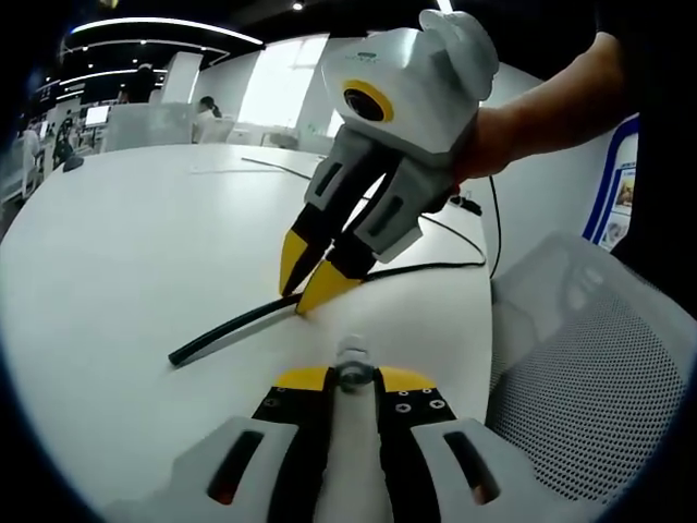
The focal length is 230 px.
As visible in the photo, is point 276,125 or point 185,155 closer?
point 185,155

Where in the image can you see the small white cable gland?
[351, 357]

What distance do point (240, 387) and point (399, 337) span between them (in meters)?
0.123

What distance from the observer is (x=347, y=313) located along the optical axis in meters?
0.181

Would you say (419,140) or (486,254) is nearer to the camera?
(419,140)

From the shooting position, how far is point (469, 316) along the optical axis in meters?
0.235

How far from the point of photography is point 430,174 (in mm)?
119

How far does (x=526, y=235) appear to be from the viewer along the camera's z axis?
1921mm

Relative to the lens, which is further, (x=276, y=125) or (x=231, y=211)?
(x=276, y=125)

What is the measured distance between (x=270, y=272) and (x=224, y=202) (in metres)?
0.187

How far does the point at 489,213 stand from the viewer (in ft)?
6.732

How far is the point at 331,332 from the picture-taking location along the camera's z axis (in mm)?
157

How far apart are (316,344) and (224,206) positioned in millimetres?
248

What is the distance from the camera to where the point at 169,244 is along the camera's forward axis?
17.1 centimetres

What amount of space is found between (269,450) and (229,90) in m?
6.196

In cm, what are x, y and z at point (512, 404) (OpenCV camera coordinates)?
(13.2, 11.6, 12.9)

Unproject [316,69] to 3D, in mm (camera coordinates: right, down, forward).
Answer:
(-573, -3059, 2619)

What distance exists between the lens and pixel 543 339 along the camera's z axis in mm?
185
